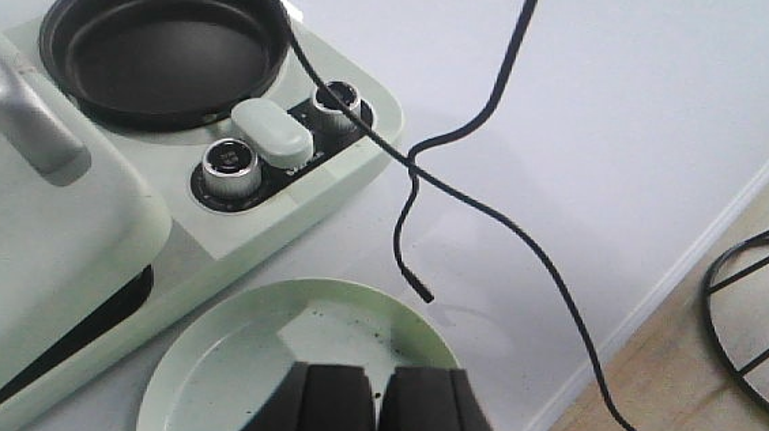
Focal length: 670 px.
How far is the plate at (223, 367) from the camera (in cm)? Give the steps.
Real span ~ 16.6 cm
Opposite edges: (138, 421), (403, 306)
Span in pixels = sqrt((403 - 138)**2 + (421 - 306)**2) = 289 px
Depth = focal length * real span / span in pixels = 670 * 16.6 / 289 = 38.5 cm
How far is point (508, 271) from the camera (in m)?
0.461
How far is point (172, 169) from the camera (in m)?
0.417
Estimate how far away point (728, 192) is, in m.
0.514
